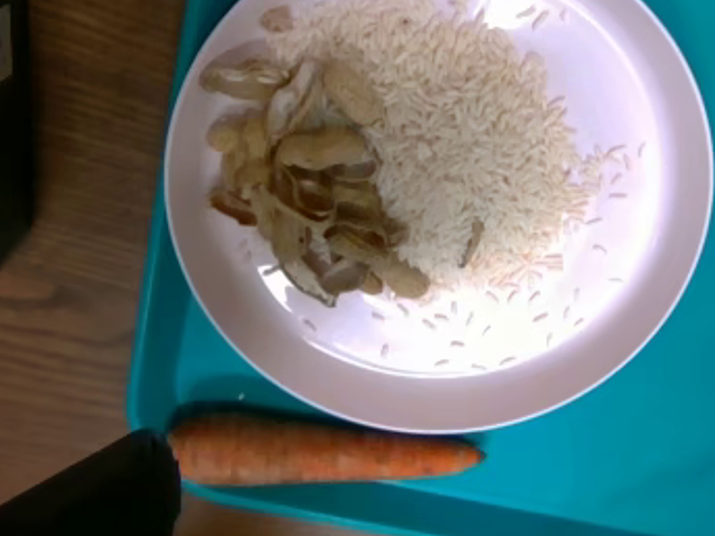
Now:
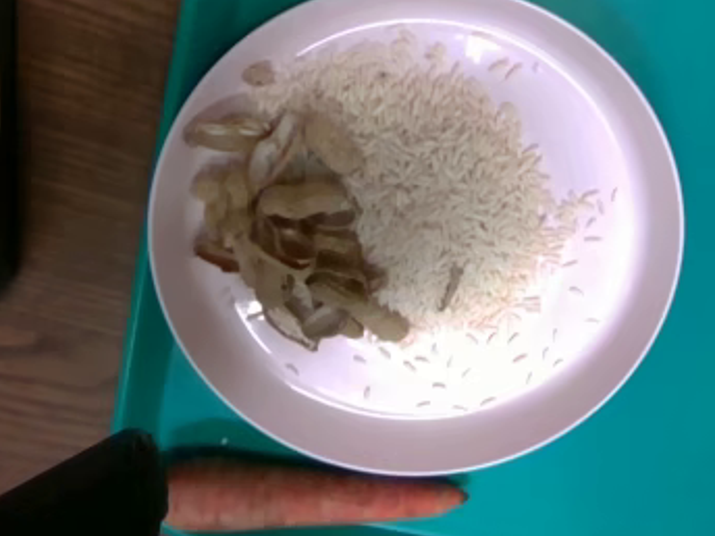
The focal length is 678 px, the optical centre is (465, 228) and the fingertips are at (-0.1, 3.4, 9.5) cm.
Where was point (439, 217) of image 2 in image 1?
[461, 170]
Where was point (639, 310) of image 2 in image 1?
[663, 270]
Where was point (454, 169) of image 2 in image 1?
[477, 121]
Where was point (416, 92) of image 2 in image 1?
[439, 40]
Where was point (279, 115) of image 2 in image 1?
[298, 63]
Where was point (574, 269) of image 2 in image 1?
[598, 226]
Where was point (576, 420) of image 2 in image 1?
[594, 382]
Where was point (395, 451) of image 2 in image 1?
[413, 410]
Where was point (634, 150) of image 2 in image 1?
[664, 104]
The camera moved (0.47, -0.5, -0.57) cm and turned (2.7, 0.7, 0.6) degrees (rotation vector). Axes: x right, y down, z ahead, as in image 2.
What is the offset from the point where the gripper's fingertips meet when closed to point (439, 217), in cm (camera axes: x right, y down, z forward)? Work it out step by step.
In image 1: (461, 170)
Lens distortion: small
Without the rotation = (461, 170) rotated by (-2.7, -0.7, -0.6) degrees = (452, 202)
Shift in y = 202 − 217 = -15 px
Pixels from centre = 202 − 228 = -26 px
Depth = (focal length × move down − pixels from centre × move ahead) / shift = (678 × (-0.5) − (-26) × (-0.57)) / (-15) = (-339 − 14.82) / (-15) = -353.82 / (-15) = 23.6 cm
Right of the camera = (x − centre x) × depth / focal length = (439 − 465) × 23.6 / 678 = -0.9 cm
Down from the camera = (y − centre y) × depth / focal length = (217 − 228) × 23.6 / 678 = -0.4 cm
From the fingertips = (right, down, depth) − fingertips = (-0.9, -0.4, 23.6) − (-0.1, 3.4, 9.5) = (-0.8, -3.8, 14.1) cm
Is that point where the fingertips would close? no
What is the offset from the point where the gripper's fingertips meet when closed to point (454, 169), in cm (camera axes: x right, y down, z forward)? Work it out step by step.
In image 1: (477, 121)
Lens distortion: small
Without the rotation = (477, 121) rotated by (-2.7, -0.7, -0.6) degrees = (468, 153)
Shift in y = 153 − 169 = -16 px
Pixels from centre = 153 − 228 = -75 px
Depth = (focal length × move down − pixels from centre × move ahead) / shift = (678 × (-0.5) − (-75) × (-0.57)) / (-16) = (-339 − 42.75) / (-16) = -381.75 / (-16) = 23.9 cm
Right of the camera = (x − centre x) × depth / focal length = (454 − 465) × 23.9 / 678 = -0.4 cm
Down from the camera = (y − centre y) × depth / focal length = (169 − 228) × 23.9 / 678 = -2.1 cm
From the fingertips = (right, down, depth) − fingertips = (-0.4, -2.1, 23.9) − (-0.1, 3.4, 9.5) = (-0.3, -5.5, 14.4) cm
Is that point where the fingertips would close? no
